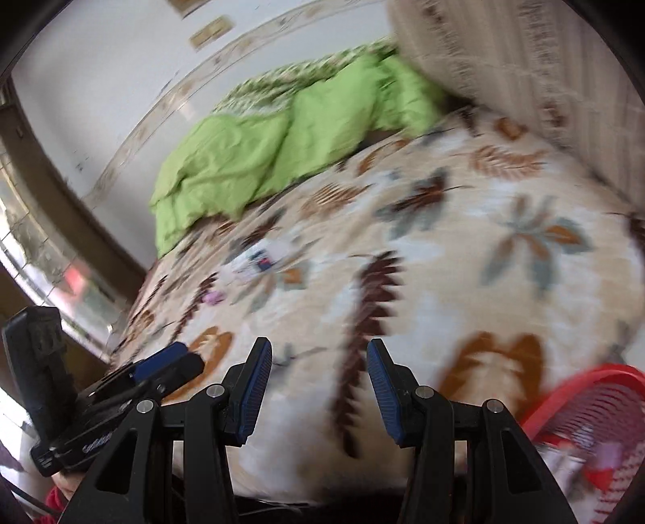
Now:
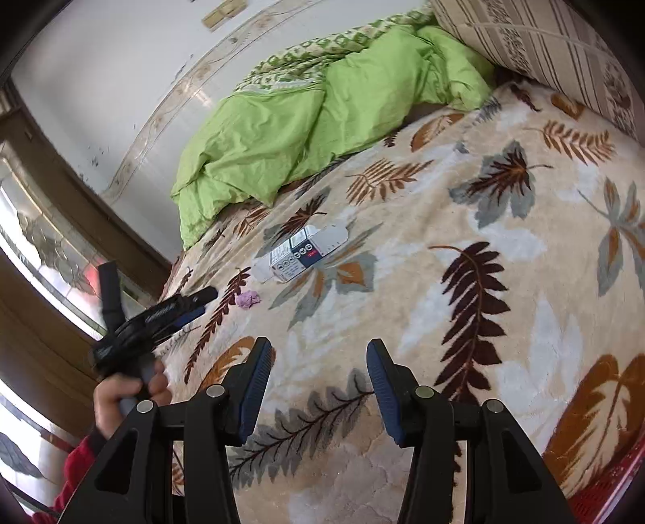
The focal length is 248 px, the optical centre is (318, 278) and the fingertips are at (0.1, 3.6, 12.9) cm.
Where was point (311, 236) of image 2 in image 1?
[267, 247]
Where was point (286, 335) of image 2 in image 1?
[242, 323]
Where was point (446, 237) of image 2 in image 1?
[365, 248]
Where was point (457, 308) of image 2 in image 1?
[363, 298]
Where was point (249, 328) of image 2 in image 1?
[215, 320]
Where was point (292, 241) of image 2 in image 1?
[251, 251]
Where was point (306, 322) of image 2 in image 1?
[257, 312]
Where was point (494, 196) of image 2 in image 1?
[411, 214]
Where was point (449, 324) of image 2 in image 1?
[354, 309]
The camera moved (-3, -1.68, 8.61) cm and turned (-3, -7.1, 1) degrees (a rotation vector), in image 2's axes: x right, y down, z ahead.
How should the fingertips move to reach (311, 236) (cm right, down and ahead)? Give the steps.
Match in image 1: (267, 247)
Lens distortion: too large to triangulate
Estimated depth ≈ 32.1 cm
Right of the camera = (x − centre x) × depth ÷ focal length = (311 − 318) × 32.1 ÷ 248 = -0.9 cm
Down from the camera = (y − centre y) × depth ÷ focal length = (236 − 278) × 32.1 ÷ 248 = -5.4 cm
From the fingertips = (right, down, depth) − fingertips = (-0.9, -5.4, 32.1) − (0.1, 3.6, 12.9) = (-1.0, -9.0, 19.2) cm
Would the fingertips close on that exact spot? no
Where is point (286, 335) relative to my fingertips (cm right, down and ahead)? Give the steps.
Match in image 1: (242, 323)
Lens distortion: small
With the camera's turn undone = (242, 323) rotated by (3, 7.1, -1) degrees = (276, 310)
Disparity in y = 310 − 335 = -25 px
Pixels from centre = 310 − 278 = 32 px
Depth = (focal length × move down − pixels from centre × move ahead) ÷ disparity = (248 × (-1.68) − 32 × 8.61) ÷ (-25) = (-416.64 − 275.52) ÷ (-25) = -692.16 ÷ (-25) = 27.7 cm
Right of the camera ≈ -3.6 cm
Down from the camera ≈ 6.6 cm
From the fingertips = (right, down, depth) − fingertips = (-3.6, 6.6, 27.7) − (0.1, 3.6, 12.9) = (-3.7, 3.0, 14.8) cm
Would the fingertips close on that exact spot? no
